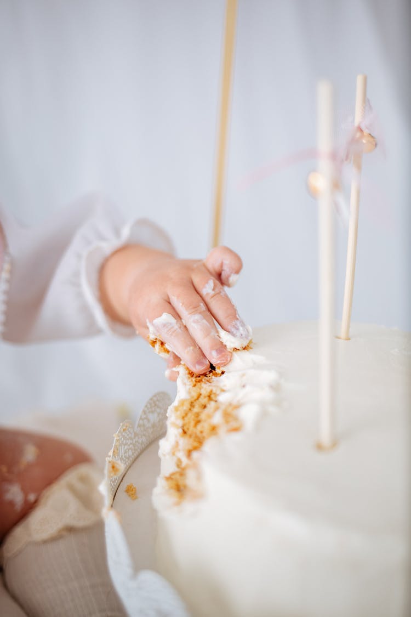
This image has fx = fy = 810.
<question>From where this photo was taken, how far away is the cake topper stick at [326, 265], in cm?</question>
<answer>Roughly 31.1 cm.</answer>
